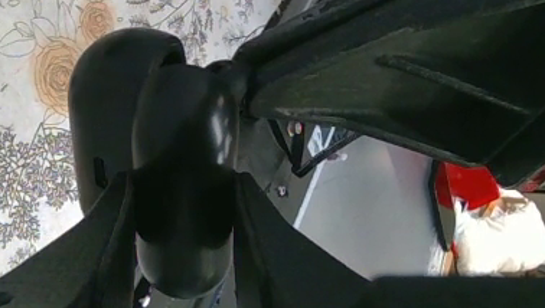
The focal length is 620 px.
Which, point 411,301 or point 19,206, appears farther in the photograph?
point 19,206

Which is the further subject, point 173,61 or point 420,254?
point 420,254

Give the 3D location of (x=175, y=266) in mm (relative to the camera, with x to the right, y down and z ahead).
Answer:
(-23, 26, 144)

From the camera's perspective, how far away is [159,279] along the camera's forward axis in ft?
0.485

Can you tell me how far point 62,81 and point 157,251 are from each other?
0.206 meters

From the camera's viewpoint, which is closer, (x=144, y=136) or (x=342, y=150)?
(x=144, y=136)

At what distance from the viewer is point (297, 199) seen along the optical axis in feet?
1.844

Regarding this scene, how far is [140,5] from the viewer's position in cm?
37.4

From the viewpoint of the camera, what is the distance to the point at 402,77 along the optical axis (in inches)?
6.49

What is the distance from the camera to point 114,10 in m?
0.353

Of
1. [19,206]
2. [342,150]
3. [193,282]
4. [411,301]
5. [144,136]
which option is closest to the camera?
[411,301]

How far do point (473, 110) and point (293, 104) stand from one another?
56 millimetres

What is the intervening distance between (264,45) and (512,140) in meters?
0.077

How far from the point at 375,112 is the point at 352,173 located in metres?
0.519

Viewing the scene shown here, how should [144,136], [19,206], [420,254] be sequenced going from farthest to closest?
[420,254], [19,206], [144,136]

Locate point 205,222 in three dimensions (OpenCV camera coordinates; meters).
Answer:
(-0.015, 0.015, 0.137)

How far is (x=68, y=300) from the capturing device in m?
0.072

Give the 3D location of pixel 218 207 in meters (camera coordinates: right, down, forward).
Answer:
(-0.012, 0.012, 0.138)

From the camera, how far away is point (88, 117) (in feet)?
0.455

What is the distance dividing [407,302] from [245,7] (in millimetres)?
470

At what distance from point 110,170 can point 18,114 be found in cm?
17.3

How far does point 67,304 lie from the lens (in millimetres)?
69

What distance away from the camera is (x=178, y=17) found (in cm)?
41.0
